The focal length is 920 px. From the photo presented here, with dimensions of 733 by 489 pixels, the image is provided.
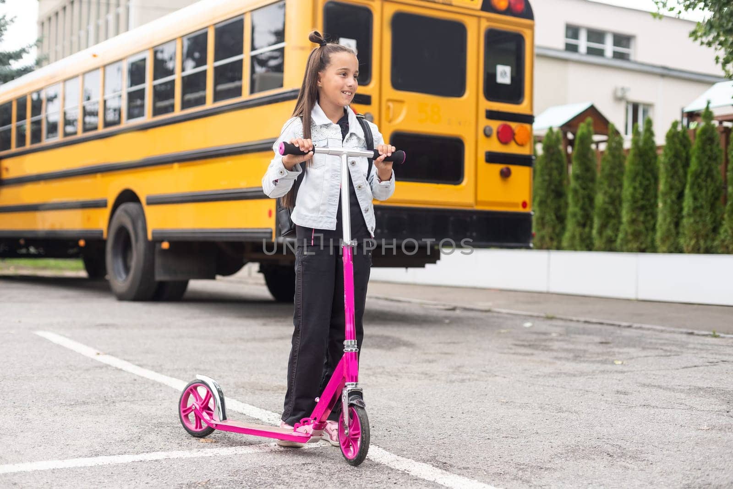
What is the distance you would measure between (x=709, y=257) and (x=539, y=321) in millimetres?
2603

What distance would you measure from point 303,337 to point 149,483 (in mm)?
839

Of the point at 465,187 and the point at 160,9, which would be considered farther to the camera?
the point at 160,9

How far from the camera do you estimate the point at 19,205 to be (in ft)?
43.1

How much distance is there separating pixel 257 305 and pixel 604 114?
1773 centimetres

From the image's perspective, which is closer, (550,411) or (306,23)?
(550,411)

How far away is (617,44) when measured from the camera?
2970 centimetres

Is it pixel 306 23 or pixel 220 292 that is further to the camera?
pixel 220 292

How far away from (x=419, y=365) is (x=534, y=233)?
809 centimetres

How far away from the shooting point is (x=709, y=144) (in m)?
11.3

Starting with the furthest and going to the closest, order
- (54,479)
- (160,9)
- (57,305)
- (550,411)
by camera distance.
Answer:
(160,9)
(57,305)
(550,411)
(54,479)

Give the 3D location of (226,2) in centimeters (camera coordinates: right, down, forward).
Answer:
(-132, -228, 869)

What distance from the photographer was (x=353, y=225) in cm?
378

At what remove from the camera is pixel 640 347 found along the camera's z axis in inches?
289

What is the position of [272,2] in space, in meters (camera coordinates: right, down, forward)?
(-0.82, -2.11, 8.05)

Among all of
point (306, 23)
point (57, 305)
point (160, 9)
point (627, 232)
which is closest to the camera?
point (306, 23)

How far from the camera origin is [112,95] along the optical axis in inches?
418

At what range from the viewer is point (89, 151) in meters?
11.2

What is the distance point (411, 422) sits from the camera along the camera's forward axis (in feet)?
14.4

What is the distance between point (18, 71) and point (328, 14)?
17476 mm

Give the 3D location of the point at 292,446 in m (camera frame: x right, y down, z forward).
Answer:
(-0.31, 0.84, 3.84)

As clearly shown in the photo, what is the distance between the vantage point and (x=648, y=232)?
484 inches

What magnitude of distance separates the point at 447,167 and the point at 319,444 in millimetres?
4833
